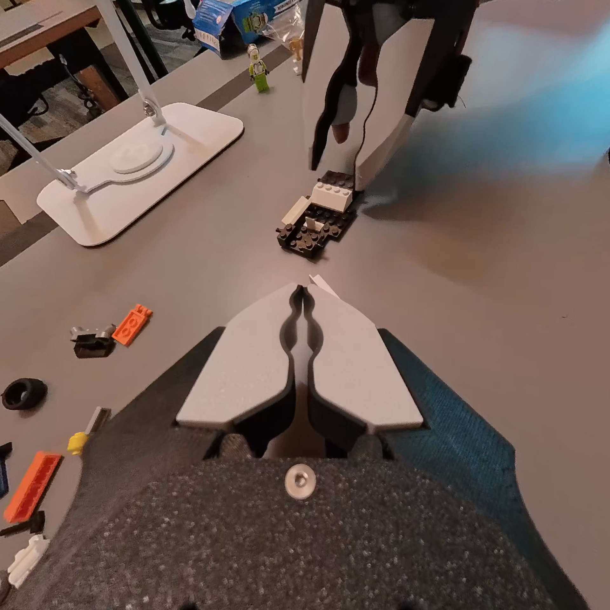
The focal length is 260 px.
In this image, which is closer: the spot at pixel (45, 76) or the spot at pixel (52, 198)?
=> The spot at pixel (52, 198)
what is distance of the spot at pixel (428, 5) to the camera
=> About 0.135 m
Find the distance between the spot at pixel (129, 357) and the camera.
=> About 0.185 m
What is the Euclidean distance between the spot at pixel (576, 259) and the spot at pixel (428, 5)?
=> About 0.169 m
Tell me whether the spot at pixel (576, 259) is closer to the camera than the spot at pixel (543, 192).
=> Yes
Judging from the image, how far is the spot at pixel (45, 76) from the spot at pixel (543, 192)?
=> About 1.777 m
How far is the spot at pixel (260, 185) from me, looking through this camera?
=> About 0.252 m
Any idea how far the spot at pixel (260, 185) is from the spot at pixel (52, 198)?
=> About 0.254 m
